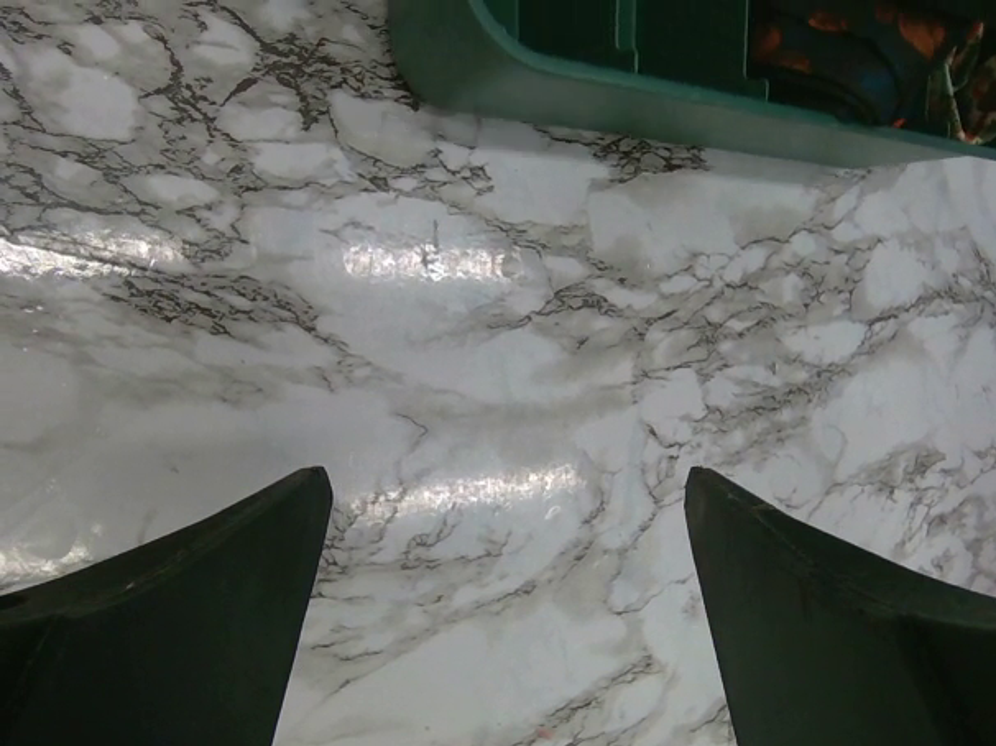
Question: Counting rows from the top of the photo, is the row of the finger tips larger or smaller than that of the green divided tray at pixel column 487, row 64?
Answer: larger

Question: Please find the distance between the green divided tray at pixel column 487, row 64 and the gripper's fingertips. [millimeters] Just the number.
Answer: 123

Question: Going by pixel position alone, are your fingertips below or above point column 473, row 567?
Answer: above

